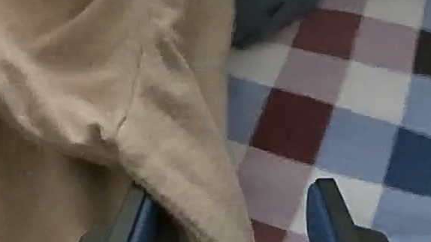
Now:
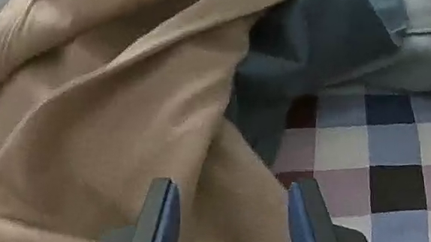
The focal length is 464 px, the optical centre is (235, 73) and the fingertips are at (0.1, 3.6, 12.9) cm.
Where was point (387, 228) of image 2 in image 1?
[424, 93]
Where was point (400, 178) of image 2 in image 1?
out of view
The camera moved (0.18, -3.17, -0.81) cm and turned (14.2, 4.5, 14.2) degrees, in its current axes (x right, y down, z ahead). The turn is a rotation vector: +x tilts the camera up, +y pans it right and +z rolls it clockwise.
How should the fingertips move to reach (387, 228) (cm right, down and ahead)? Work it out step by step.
Same point in image 1: (424, 93)
Lens distortion: too large to triangulate
Estimated depth ~ 17.9 cm
Right of the camera ~ 6.4 cm
Down from the camera ~ 6.5 cm
Offset = (right, down, depth) - fingertips = (6.4, 6.5, 17.9) - (0.1, 3.6, 12.9) = (6.3, 2.9, 5.0) cm
If I closed now, would that point be between the fingertips? no
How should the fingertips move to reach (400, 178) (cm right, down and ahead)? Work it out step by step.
Same point in image 1: out of view, so can't triangulate
Estimated depth ~ 19.4 cm
Right of the camera ~ 7.4 cm
Down from the camera ~ 4.7 cm
Offset = (right, down, depth) - fingertips = (7.4, 4.7, 19.4) - (0.1, 3.6, 12.9) = (7.3, 1.1, 6.5) cm
If I closed now, would that point be between the fingertips? no
